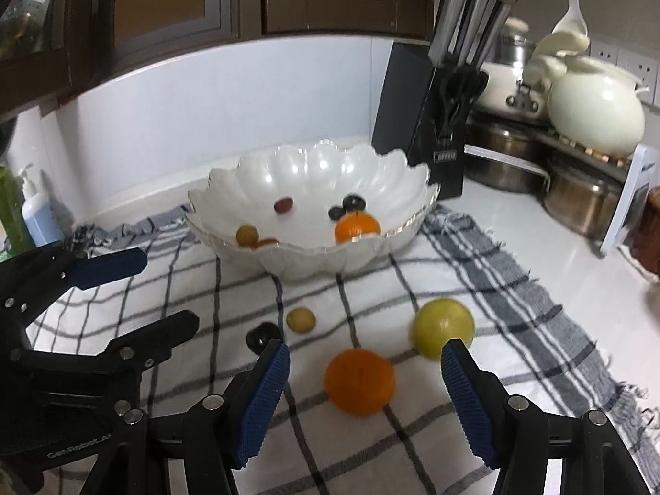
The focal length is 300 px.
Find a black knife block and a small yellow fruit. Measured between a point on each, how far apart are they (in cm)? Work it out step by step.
Black knife block: pixel (410, 99), depth ~ 34.2 cm
Small yellow fruit: pixel (445, 320), depth ~ 19.6 cm
Gap across the image ~ 25.3 cm
Depth gap = 34.2 - 19.6 = 14.6 cm
Distance = sqrt(gap across the image**2 + depth gap**2) = sqrt(25.3**2 + 14.6**2) = 29.2 cm
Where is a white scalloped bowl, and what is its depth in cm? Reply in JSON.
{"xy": [319, 175], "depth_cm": 42.1}
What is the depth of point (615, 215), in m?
0.270
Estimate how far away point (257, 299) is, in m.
0.263
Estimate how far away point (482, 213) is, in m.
0.399
